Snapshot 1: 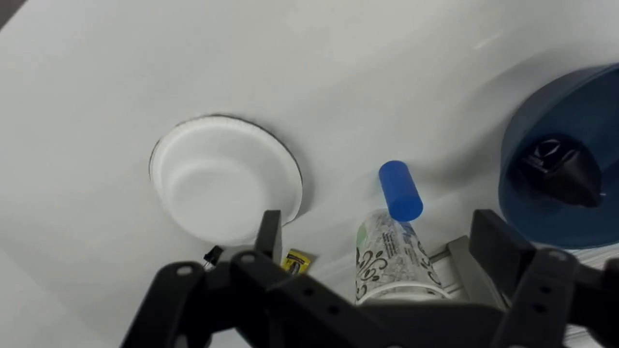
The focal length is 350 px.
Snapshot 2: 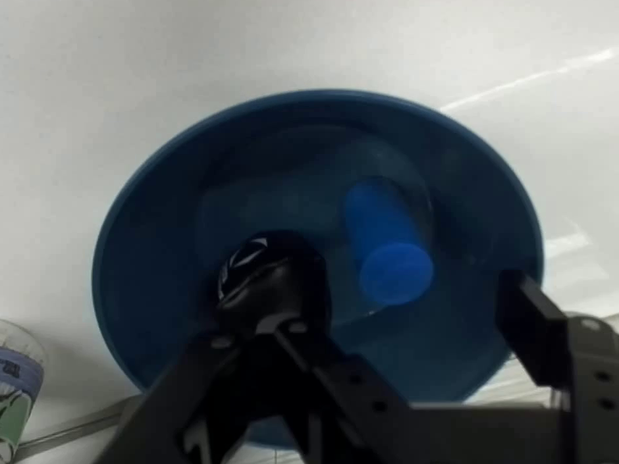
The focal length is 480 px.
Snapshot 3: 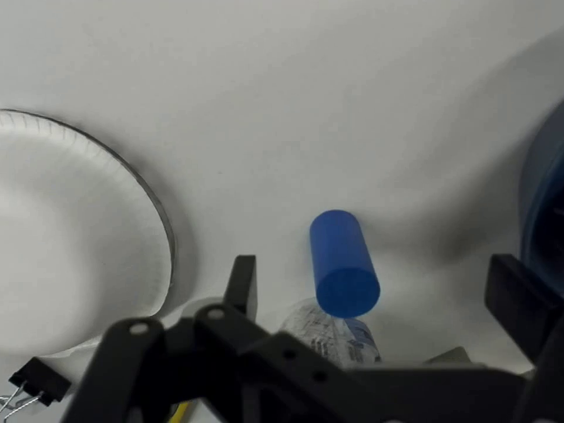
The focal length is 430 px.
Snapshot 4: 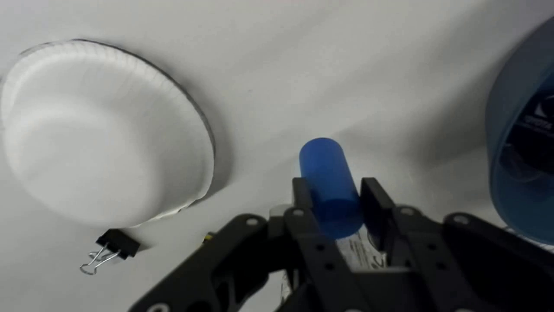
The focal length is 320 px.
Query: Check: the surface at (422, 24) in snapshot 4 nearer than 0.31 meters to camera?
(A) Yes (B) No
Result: A
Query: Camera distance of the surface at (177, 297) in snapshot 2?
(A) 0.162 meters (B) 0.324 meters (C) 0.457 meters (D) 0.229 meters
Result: D
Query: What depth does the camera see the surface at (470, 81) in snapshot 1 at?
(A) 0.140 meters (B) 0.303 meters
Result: B
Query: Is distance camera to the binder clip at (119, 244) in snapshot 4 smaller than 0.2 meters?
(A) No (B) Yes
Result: A
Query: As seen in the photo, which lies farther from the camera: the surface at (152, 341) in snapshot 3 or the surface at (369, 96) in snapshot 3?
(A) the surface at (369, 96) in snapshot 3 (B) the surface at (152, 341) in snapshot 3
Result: A
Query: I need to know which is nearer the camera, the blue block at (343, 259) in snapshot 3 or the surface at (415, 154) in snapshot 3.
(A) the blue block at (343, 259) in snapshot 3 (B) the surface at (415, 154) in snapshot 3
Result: A
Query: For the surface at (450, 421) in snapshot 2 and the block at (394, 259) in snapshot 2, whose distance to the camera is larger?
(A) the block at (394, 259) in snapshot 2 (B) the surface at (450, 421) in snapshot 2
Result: A
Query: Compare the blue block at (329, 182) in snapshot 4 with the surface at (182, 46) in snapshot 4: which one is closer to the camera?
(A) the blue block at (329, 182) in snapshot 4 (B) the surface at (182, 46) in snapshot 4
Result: A
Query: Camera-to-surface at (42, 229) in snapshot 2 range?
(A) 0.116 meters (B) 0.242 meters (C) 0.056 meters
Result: B
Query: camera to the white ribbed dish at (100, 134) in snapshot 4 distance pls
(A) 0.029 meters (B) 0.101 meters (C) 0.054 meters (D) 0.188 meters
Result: D
